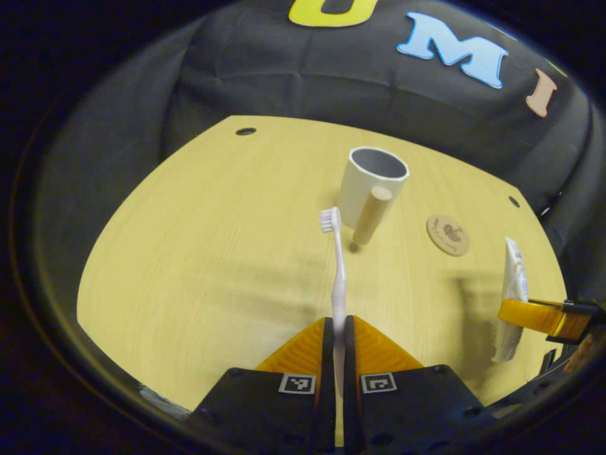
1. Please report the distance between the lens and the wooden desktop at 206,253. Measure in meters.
0.249
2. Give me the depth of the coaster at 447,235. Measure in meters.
0.276
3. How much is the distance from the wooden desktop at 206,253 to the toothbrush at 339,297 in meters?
0.196
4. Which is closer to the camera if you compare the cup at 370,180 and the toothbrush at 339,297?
toothbrush
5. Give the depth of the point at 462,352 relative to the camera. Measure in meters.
0.148
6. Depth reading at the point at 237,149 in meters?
0.432
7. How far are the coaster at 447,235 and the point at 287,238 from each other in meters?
0.263
